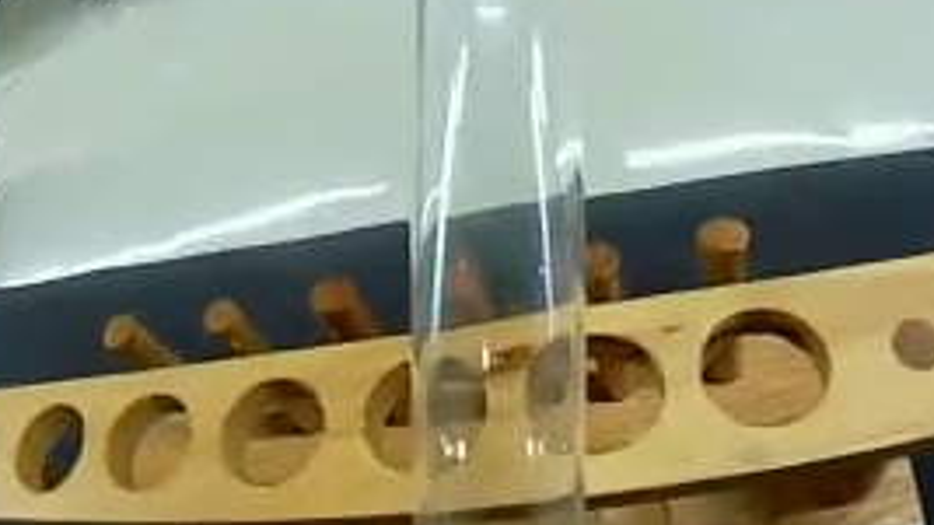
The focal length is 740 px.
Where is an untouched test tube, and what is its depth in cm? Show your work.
Pixel: (515, 68)
Edges: (418, 496), (582, 496)
Apparent size = 582 - 418 = 164 px
Real size ≈ 2.5 cm
Distance = focal length * real size / apparent size = 740 * 2.5 / 164 = 11.3 cm
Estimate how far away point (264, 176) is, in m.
1.524
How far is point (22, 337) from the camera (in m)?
0.274
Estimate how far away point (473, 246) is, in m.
0.110
